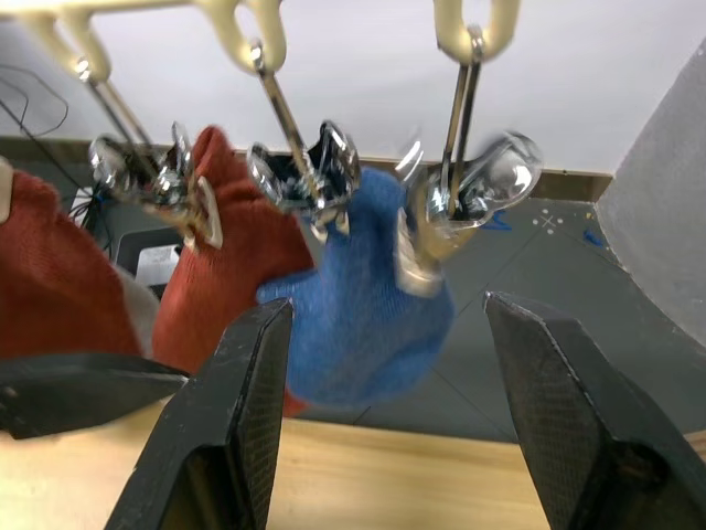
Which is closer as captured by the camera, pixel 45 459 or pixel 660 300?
pixel 45 459

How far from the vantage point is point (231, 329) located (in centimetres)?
8.4

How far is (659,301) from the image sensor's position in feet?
2.95

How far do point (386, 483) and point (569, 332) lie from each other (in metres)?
0.23

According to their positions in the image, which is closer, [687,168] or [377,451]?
[377,451]

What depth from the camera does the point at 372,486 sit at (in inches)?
10.43

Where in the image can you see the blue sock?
[364, 309]

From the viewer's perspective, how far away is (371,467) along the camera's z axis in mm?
270

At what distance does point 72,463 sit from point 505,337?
0.32m

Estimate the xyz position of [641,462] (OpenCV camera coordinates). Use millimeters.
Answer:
(38, 26, 57)

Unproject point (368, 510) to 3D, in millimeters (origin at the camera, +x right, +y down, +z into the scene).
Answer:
(8, 147, 259)

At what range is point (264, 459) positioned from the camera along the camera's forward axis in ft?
0.25

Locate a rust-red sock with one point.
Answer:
(209, 265)

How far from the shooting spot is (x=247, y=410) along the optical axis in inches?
2.54

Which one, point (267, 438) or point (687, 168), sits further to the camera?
point (687, 168)

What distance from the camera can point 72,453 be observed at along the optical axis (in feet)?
0.97

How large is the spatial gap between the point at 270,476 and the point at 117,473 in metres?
0.27

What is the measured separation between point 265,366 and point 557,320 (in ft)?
0.17

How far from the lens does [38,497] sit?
11.08 inches

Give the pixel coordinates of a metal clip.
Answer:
(485, 182)
